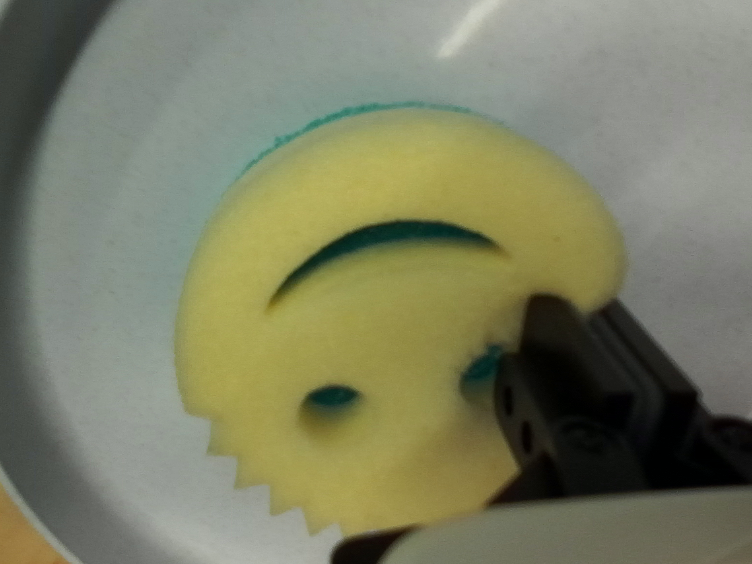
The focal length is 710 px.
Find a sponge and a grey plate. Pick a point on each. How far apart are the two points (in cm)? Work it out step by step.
Sponge: at (381, 311), depth ≈ 14.7 cm
Grey plate: at (113, 338), depth ≈ 19.3 cm
Difference across the image ≈ 6.6 cm
Depth difference = 19.3 − 14.7 = 4.6 cm
Straight-line distance = √(difference across the image² + depth difference²) = √(6.6² + 4.6²) = 8.0 cm
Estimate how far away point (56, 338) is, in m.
0.191
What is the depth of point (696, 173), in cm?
18.1
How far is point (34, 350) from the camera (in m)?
0.190
